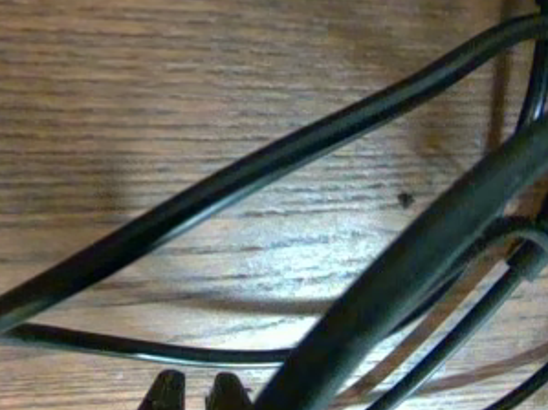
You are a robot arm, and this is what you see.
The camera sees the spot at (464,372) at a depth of 6.1 in.
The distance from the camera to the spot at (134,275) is 4.3 in.
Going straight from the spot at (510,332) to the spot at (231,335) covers 2.9 in.
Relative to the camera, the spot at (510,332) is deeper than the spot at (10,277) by 2.1 in.
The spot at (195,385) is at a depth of 4.9 in.
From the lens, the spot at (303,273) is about 4.8 in away.
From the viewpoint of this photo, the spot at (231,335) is 4.8 in away.
